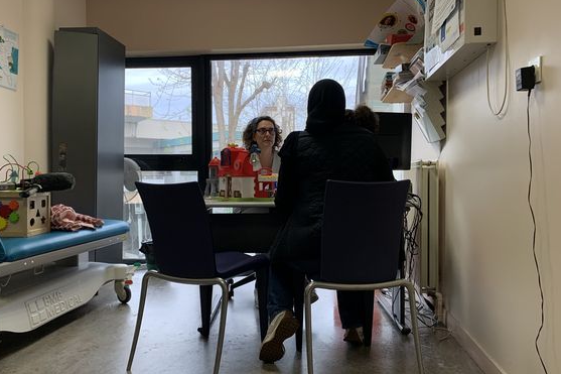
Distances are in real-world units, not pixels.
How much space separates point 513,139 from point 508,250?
43cm

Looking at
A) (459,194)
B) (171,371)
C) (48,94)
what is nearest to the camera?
(171,371)

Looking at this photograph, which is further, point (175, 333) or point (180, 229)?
point (175, 333)

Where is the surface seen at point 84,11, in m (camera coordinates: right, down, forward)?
(-1.86, -1.66, 4.11)

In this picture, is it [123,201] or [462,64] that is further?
[123,201]

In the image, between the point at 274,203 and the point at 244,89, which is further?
the point at 244,89

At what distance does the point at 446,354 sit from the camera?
2.11m

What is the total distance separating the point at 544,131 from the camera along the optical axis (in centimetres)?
143

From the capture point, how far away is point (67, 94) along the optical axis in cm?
347

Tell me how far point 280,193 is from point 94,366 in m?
1.14

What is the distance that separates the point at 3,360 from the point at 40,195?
86 centimetres

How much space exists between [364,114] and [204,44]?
2.28 m

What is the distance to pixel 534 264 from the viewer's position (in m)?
1.50

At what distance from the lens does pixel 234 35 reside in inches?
159

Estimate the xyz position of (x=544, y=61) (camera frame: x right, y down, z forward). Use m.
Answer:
(0.86, -0.41, 1.44)

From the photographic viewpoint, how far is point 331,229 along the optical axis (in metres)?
1.63

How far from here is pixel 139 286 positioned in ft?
11.1

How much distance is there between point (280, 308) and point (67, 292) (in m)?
1.31

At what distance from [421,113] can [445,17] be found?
0.69 meters

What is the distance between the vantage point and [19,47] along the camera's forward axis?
132 inches

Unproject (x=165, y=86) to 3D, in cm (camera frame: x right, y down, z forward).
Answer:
(-114, -100, 431)

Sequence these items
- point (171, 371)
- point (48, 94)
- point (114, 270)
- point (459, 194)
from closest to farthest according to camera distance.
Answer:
point (171, 371)
point (459, 194)
point (114, 270)
point (48, 94)

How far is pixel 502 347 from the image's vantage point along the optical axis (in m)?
1.76
